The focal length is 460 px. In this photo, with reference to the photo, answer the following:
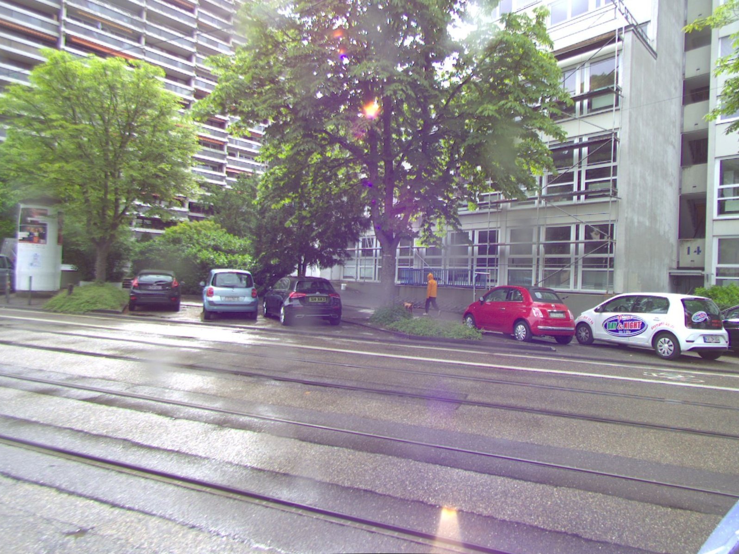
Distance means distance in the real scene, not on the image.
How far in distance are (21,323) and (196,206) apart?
46.1 m

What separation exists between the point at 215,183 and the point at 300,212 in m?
46.9

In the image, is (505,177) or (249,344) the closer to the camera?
(249,344)

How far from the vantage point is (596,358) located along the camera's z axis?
977cm

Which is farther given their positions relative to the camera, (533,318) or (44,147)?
(44,147)

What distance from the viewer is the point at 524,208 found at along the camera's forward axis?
21490 millimetres

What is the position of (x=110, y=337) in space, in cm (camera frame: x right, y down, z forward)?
(-523, 118, 951)

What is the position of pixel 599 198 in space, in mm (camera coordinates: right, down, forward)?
(10051, -3303, 19648)

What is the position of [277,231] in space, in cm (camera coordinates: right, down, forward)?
(-388, -184, 1950)

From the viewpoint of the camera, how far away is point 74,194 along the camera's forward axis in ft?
74.1

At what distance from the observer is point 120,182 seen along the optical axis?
18301mm

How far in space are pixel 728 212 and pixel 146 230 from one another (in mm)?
51499

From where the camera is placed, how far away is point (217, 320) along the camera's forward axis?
47.0 ft

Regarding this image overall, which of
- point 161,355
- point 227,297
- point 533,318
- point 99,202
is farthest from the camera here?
point 99,202

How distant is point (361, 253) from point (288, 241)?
13.2 m

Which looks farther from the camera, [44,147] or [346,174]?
[44,147]

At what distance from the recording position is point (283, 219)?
761 inches

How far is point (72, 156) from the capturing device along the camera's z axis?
68.0 feet

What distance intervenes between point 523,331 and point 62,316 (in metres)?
13.6

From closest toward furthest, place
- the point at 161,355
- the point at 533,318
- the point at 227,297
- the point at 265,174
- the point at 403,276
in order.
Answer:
the point at 161,355 < the point at 533,318 < the point at 227,297 < the point at 265,174 < the point at 403,276

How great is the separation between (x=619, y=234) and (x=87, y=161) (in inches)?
864

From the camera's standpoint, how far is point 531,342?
465 inches

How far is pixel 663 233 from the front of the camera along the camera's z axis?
21.2 metres
